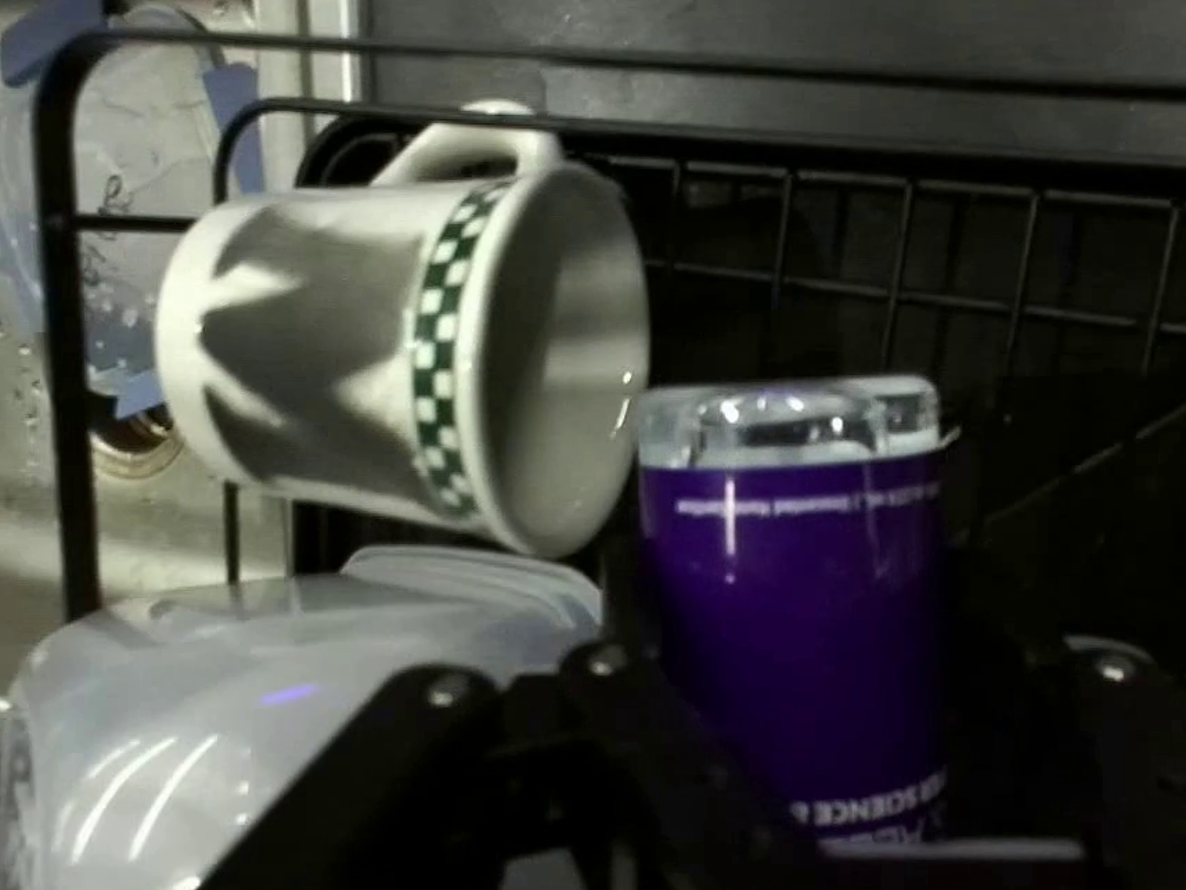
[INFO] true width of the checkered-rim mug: 4.5in
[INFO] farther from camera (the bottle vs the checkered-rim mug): the checkered-rim mug
